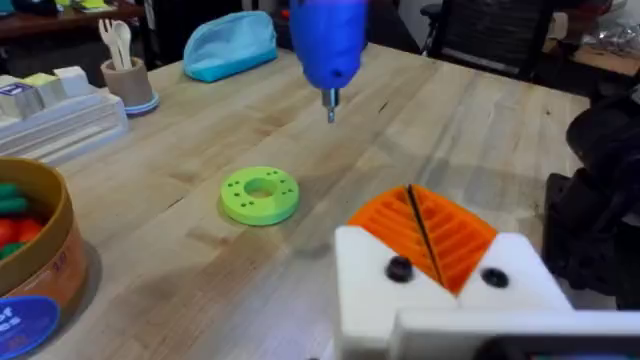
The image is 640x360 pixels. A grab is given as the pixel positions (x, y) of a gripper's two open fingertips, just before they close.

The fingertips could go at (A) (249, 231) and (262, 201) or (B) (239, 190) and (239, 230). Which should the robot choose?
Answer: A

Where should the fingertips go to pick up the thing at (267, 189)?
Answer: [[214, 224], [261, 196]]

